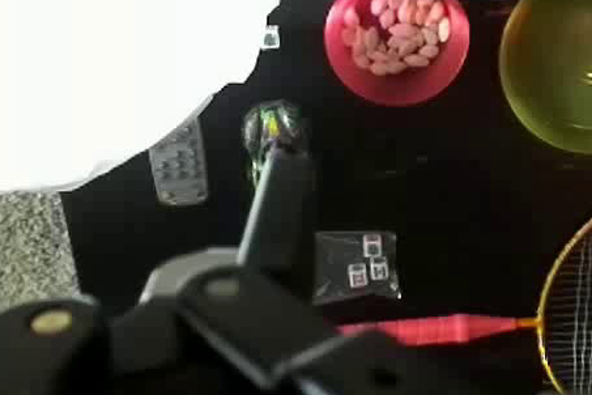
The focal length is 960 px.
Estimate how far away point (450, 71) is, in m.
0.84
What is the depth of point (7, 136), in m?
0.51
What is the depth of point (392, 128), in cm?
87.7
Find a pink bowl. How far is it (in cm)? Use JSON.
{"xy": [412, 86], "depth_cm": 84.3}
